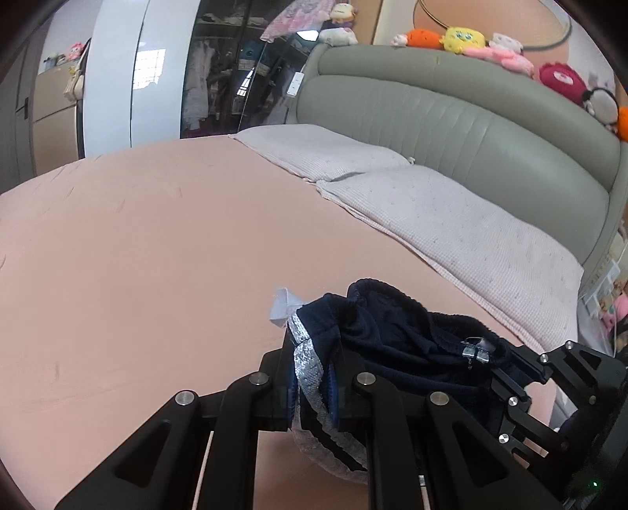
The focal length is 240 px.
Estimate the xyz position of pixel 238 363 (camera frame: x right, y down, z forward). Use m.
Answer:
(-0.061, 0.082, 0.189)

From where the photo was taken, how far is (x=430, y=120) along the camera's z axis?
60.7 centimetres

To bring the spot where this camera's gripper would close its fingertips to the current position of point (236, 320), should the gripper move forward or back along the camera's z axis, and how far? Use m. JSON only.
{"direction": "forward", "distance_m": 0.093}

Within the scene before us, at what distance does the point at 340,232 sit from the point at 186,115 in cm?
163.7

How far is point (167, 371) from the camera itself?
165 mm

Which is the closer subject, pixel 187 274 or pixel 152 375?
pixel 152 375

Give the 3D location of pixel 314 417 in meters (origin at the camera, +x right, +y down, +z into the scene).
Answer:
(0.002, 0.068, 0.094)

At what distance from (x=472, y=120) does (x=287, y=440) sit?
0.85m

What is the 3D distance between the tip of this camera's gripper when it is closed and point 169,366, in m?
0.14

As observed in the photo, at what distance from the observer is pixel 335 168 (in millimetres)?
577

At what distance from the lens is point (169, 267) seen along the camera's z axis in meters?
0.26

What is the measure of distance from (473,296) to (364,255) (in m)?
0.20

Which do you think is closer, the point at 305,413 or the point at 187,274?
the point at 305,413

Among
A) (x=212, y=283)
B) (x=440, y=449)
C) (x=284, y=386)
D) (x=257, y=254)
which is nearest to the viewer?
(x=440, y=449)

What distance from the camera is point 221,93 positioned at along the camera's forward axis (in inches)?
52.68

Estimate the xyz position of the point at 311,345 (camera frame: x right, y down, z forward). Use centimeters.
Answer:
(0.1, 3.3, 10.0)

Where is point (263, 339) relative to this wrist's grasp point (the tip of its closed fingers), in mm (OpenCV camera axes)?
(-43, 32, 83)

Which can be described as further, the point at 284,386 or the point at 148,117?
the point at 148,117

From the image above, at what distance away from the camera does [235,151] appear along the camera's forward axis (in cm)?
71.5

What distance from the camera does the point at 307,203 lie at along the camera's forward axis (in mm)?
474

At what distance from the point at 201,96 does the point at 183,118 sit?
20.3 centimetres

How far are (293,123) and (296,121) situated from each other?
31 millimetres

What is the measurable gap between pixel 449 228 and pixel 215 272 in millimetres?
413

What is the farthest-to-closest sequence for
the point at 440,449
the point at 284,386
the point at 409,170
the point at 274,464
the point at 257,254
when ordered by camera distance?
the point at 409,170 → the point at 257,254 → the point at 274,464 → the point at 284,386 → the point at 440,449

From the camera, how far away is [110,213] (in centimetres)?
33.0

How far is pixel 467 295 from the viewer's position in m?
0.33

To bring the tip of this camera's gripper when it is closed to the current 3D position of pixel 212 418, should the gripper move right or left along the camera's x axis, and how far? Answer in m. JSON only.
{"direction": "left", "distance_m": 0.032}
